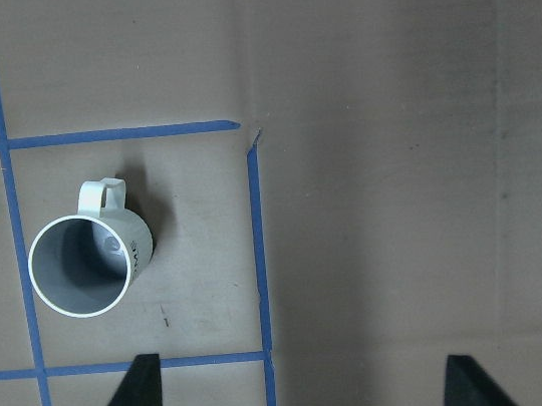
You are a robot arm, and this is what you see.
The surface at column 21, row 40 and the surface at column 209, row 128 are 19.4 cm apart.
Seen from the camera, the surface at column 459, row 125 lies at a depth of 45.6 cm.
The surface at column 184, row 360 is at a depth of 48.0 cm.
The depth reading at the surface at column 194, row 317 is 47.5 cm.
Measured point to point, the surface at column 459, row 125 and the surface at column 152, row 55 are 30.0 cm apart.
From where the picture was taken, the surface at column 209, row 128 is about 45.1 cm away.
